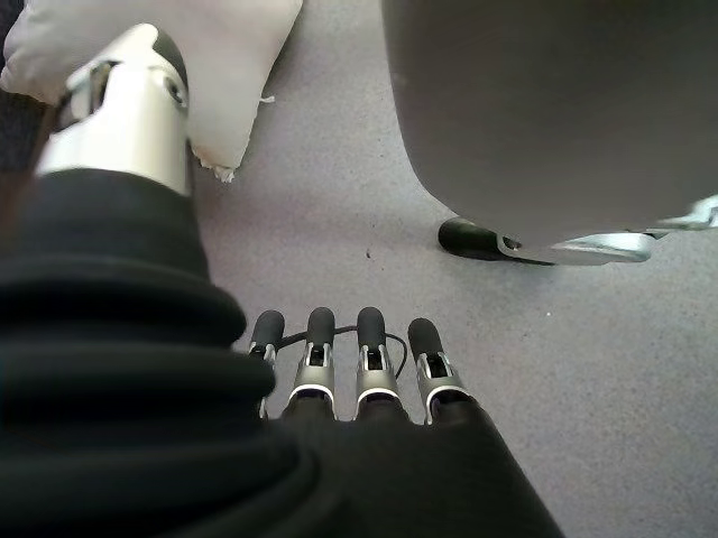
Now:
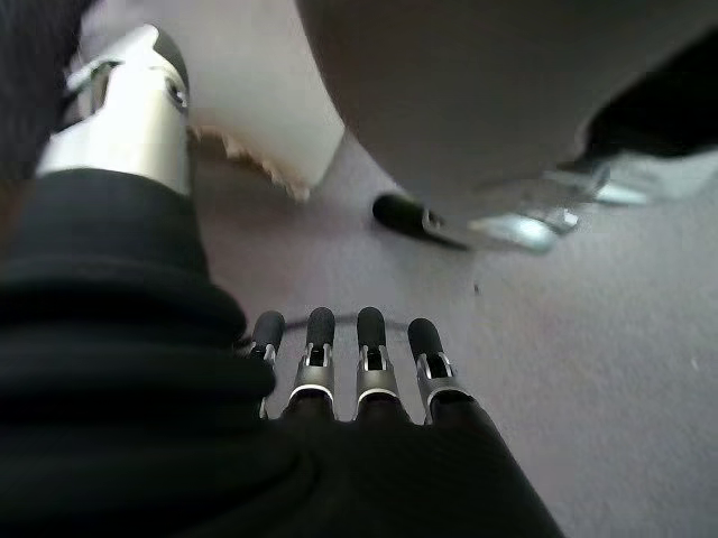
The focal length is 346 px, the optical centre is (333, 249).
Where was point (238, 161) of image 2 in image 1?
hidden
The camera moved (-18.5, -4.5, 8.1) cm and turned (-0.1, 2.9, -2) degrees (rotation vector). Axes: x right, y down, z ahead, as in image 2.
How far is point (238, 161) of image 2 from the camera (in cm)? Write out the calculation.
Same point in image 1: hidden, so can't triangulate
Depth ≈ 66.7 cm
